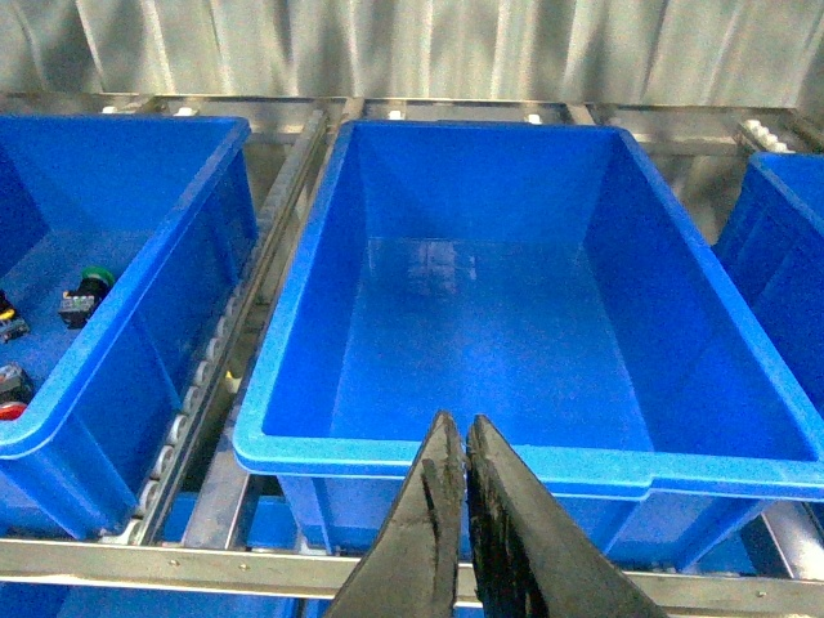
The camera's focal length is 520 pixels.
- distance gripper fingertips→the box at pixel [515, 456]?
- 2.0 centimeters
